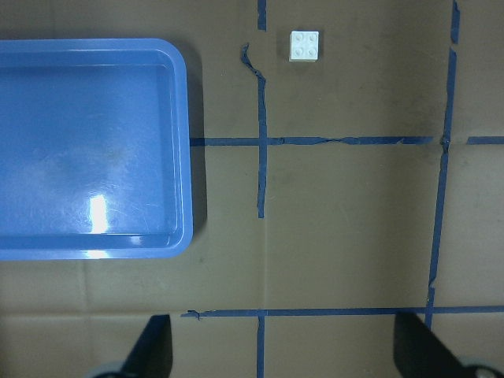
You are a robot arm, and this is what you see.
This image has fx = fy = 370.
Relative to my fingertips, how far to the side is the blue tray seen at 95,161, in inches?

8.5 inches to the left

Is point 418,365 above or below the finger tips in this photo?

below

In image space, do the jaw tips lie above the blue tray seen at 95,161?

no

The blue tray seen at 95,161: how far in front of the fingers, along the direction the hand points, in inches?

12.5 inches

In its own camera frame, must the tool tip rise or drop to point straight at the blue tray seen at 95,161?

up

